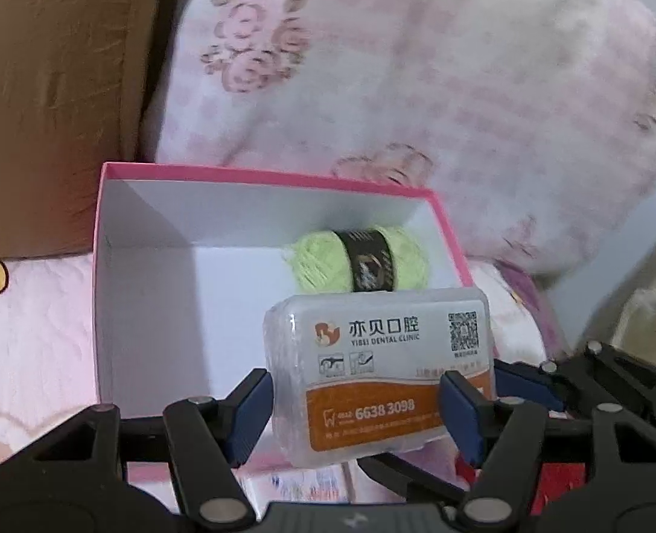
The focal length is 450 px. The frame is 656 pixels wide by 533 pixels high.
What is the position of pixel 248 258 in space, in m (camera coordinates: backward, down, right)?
(-0.413, -0.008, -0.073)

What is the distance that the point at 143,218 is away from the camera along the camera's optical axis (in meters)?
0.345

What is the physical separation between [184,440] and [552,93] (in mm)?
407

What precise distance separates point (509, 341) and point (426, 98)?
29.3 cm

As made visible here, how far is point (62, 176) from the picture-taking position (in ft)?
0.909

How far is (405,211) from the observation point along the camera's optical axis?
0.419 metres

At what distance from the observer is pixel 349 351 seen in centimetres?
14.3

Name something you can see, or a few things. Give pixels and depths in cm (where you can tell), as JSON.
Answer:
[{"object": "white-and-orange dental clinic label", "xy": [379, 378], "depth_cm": 14.5}, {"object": "black band", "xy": [358, 267]}]

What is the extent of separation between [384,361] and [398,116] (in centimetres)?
25.6

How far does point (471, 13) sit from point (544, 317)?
1.239ft

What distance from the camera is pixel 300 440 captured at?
0.447 feet

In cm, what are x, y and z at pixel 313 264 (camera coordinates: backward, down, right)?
(-38.1, -0.2, -1.2)

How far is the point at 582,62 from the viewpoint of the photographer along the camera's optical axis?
13.05 inches

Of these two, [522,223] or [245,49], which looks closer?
[245,49]

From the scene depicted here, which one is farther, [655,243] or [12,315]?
[655,243]

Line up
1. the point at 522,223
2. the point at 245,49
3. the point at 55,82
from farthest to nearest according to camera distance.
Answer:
the point at 522,223 > the point at 245,49 > the point at 55,82

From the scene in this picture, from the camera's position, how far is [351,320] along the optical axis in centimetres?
14.5

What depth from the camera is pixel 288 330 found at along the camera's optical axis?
0.460ft
